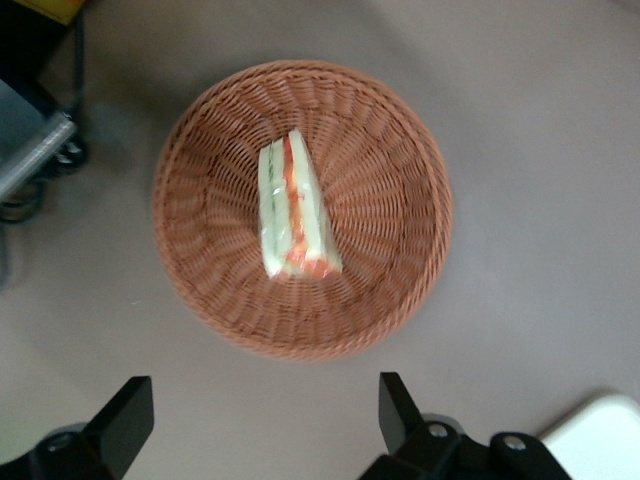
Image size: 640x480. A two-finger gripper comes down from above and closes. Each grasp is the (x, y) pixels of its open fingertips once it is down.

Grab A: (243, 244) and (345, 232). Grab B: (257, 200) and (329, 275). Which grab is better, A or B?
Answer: A

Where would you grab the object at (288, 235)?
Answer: [[243, 238], [340, 217]]

